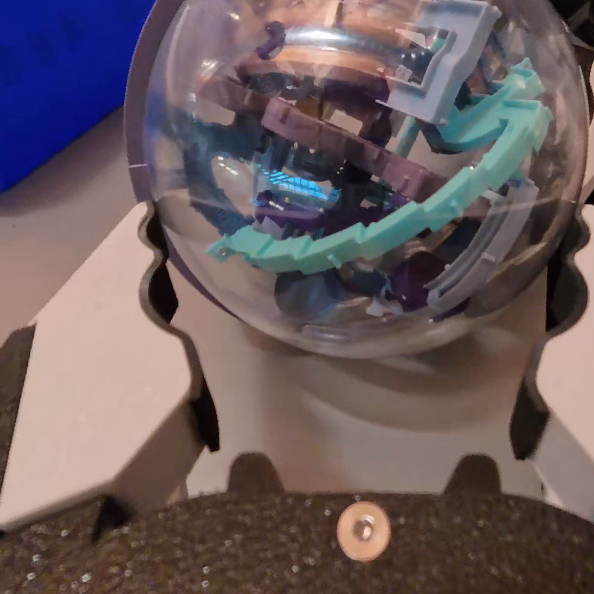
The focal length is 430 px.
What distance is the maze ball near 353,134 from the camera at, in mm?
99 millimeters.

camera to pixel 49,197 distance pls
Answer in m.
0.281 meters.

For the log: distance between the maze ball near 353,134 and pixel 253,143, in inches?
1.0 inches.

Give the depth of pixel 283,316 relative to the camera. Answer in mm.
123 millimeters.

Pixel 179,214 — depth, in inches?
4.8 inches.

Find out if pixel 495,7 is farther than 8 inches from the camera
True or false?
False.

